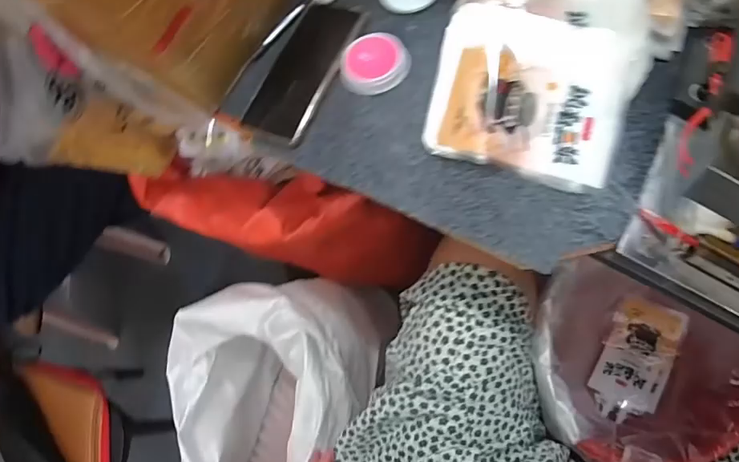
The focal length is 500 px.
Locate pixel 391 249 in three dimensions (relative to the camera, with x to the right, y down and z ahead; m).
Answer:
(0.039, 0.032, 0.881)

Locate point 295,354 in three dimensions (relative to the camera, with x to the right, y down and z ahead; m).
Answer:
(-0.096, 0.158, 0.615)

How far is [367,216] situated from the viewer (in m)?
0.696

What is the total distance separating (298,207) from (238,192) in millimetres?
85

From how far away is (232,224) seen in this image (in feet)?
2.150

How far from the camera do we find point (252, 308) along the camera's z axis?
62.2cm

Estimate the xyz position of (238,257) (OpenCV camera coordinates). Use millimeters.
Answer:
(-330, 66, 1212)

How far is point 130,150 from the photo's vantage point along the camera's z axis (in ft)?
1.682

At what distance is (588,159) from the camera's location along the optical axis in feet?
1.229

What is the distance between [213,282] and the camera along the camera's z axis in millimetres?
1235

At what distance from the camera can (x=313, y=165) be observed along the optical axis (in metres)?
0.445

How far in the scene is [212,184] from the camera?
25.87 inches

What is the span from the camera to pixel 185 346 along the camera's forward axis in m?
0.644
